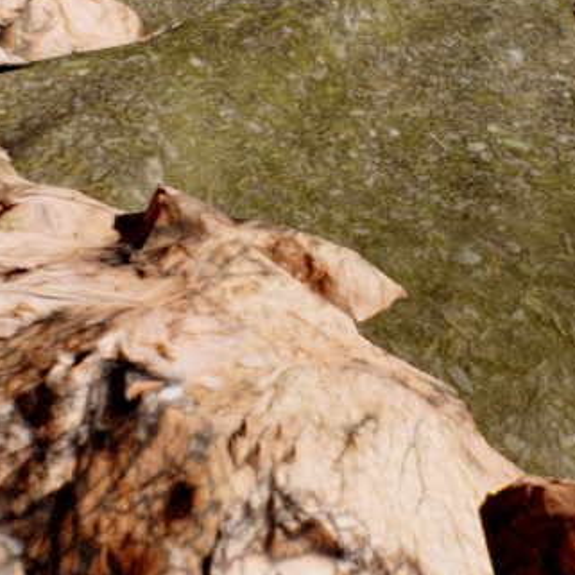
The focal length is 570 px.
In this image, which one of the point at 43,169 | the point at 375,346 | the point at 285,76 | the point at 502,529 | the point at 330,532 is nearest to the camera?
the point at 330,532

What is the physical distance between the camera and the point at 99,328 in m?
12.8

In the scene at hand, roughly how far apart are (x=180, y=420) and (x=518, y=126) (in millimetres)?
34837

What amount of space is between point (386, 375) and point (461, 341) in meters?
5.12

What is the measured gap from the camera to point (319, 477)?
10.7 metres

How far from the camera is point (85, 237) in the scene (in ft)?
81.6

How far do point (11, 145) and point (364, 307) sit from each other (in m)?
20.7

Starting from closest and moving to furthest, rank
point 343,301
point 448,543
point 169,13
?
1. point 448,543
2. point 343,301
3. point 169,13

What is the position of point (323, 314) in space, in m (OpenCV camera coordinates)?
(1.43, 0.87, 22.10)

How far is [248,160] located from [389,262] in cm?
1164

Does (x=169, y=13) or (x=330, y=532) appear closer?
(x=330, y=532)

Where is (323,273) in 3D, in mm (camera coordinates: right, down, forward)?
(1481, -678, 22918)

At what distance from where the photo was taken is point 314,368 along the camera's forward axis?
42.8ft

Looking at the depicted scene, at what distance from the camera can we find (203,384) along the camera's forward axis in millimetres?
11711

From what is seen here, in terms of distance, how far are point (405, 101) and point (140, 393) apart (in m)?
35.5

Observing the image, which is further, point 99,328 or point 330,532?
point 99,328

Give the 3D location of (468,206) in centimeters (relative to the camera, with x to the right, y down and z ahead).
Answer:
(976, -434, 2972)

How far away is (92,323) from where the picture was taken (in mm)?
13071

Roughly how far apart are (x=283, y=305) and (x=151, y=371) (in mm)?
9790

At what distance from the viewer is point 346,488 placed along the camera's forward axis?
10772mm

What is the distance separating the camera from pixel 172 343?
12733 millimetres

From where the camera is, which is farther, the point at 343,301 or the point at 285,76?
the point at 285,76

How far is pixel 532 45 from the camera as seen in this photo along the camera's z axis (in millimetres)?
48560
